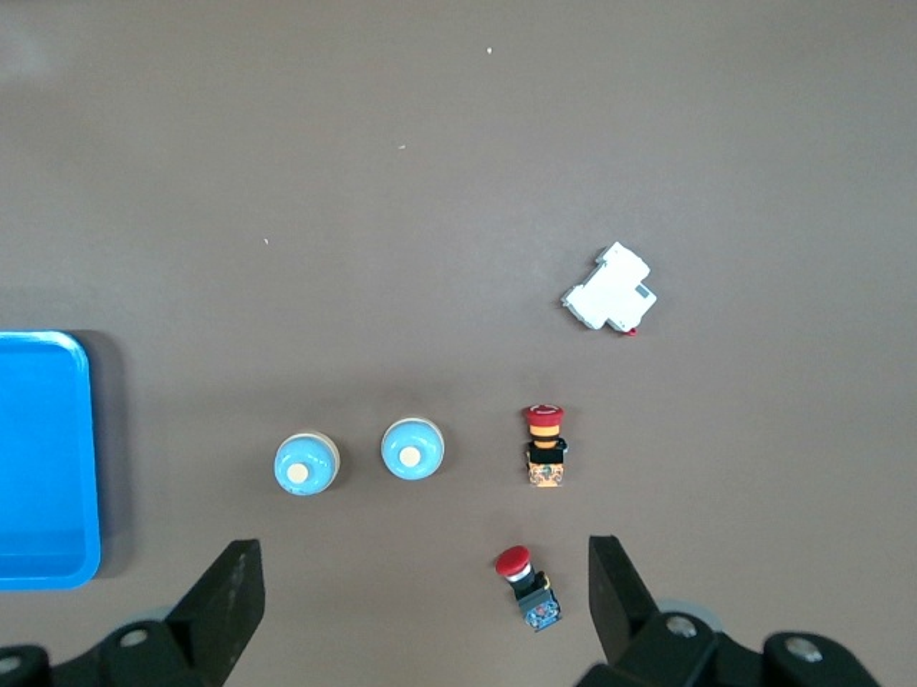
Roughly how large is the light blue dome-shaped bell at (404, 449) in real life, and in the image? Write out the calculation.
Actual span ≈ 6.0 cm
Endpoints: (381, 449), (443, 449)
Span in the image = 443 - 381 = 62 px
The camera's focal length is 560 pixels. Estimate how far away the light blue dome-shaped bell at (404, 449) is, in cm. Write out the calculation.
Distance = focal length · actual span / span in the image = 560 · 6.0 / 62 = 54.2 cm
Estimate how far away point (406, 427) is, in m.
0.545
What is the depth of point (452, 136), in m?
0.554
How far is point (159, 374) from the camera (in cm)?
57.2
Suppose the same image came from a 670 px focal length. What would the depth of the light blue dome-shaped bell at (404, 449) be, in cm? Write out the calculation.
Distance = focal length · actual span / span in the image = 670 · 6.0 / 62 = 64.8 cm
